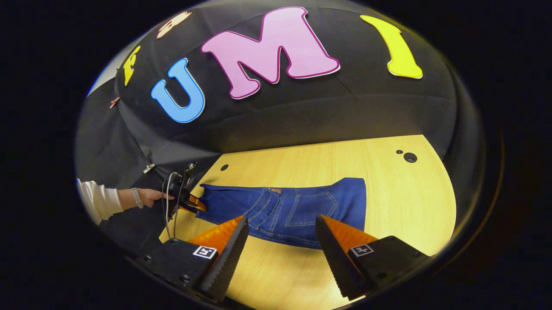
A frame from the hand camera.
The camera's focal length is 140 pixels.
Question: What depth does the camera see the spot at [234, 233] at?
Options: 10.2 cm | 4.7 cm
Answer: 10.2 cm

Question: How far into the scene is the spot at [245, 85], counting from the camera?
Options: 72.1 cm | 39.9 cm | 130.3 cm | 22.1 cm
Answer: 39.9 cm

Question: Where along the depth axis is the spot at [232, 113], counting from the camera?
Options: 112.8 cm | 540.5 cm | 246.9 cm | 51.5 cm
Answer: 51.5 cm

Question: Which is closer to where the photo was taken from, the spot at [363, 110] or the spot at [373, 193]?
Options: the spot at [373, 193] | the spot at [363, 110]
Answer: the spot at [373, 193]

Question: Taking 60 cm as the threshold, is the spot at [278, 236] beyond it from the camera?
Options: Yes | No
Answer: No

Question: Find the depth of the spot at [321, 181].
Options: 42.1 cm | 23.8 cm | 74.3 cm
Answer: 42.1 cm

